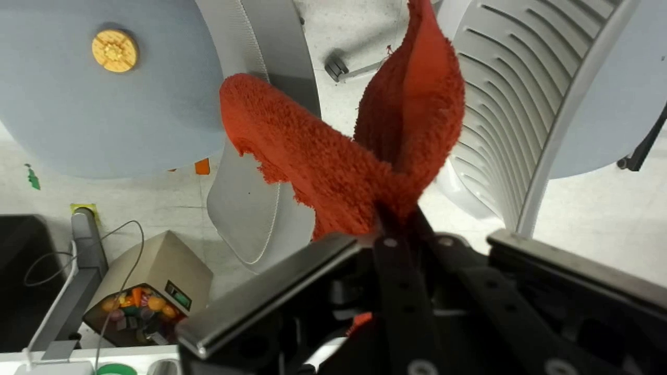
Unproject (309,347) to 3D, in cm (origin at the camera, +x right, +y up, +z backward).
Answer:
(-0.7, -4.6, -11.0)

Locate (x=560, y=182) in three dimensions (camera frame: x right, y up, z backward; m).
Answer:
(0.890, 0.018, -1.493)

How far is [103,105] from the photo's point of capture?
72.7 centimetres

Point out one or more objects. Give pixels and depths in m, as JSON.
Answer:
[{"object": "towel", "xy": [312, 151], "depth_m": 0.177}]

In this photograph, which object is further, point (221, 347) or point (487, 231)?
point (487, 231)

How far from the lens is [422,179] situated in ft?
0.51

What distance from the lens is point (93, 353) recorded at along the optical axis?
0.83 metres

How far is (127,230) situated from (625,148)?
150.5cm

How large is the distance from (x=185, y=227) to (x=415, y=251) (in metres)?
1.40

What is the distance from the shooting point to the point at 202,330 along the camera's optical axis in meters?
0.08

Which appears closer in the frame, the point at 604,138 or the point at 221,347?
the point at 221,347

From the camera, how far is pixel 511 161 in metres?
0.49

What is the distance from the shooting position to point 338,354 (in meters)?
0.08

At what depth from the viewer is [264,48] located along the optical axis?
32.0 centimetres

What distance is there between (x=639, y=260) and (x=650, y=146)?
68.7 centimetres

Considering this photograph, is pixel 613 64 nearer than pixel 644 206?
Yes

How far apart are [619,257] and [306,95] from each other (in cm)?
197.9

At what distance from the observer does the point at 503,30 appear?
52.3 centimetres
